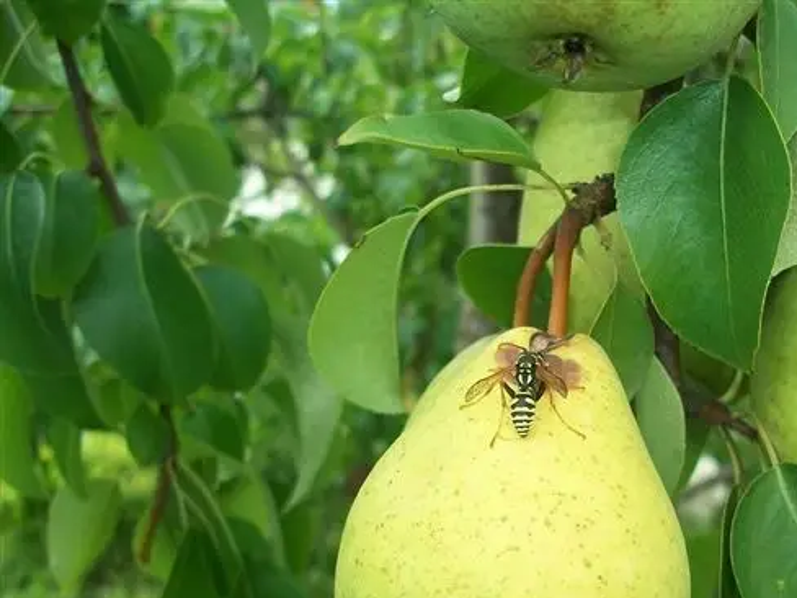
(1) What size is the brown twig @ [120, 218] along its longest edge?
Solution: 15.0 centimetres
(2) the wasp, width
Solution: 2.2 centimetres
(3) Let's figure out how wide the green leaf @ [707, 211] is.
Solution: 2.9 centimetres
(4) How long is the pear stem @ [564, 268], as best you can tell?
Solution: 2.4 centimetres
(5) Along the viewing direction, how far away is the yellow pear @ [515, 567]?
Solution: 32.4 centimetres
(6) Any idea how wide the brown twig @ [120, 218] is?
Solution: 0.4 centimetres
